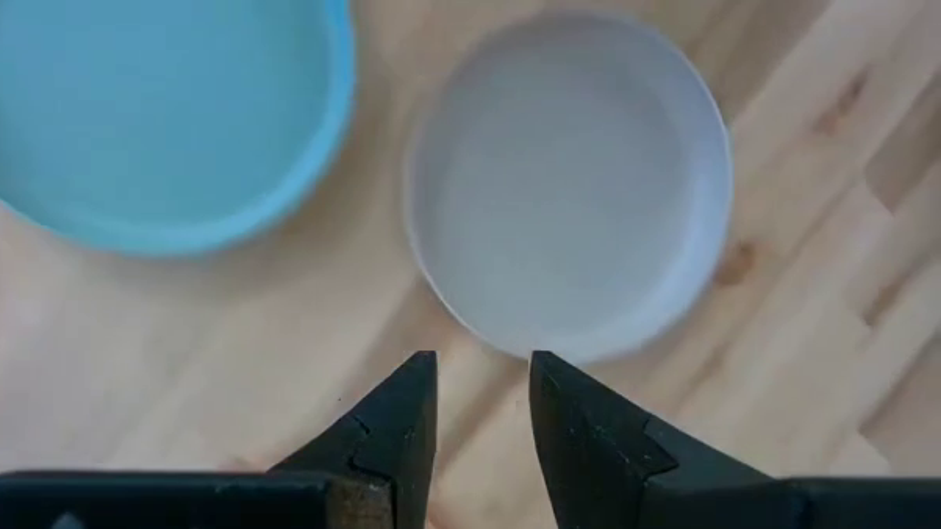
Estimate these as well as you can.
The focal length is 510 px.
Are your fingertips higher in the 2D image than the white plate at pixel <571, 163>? No.
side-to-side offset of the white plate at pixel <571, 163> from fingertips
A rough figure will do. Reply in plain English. The arm's lateral step to align the jaws with the white plate at pixel <571, 163> is 0.06 metres to the right.
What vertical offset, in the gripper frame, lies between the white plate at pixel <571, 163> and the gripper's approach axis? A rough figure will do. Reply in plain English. The gripper's vertical error to the white plate at pixel <571, 163>, expressed in its own frame, is 0.02 metres up.
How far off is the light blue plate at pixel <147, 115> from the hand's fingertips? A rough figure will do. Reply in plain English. The distance separating the light blue plate at pixel <147, 115> from the fingertips is 0.23 metres.
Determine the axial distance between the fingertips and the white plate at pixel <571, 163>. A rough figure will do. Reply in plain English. To be level with the white plate at pixel <571, 163>, the gripper must still advance 0.20 metres.
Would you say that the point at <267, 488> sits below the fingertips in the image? Yes.
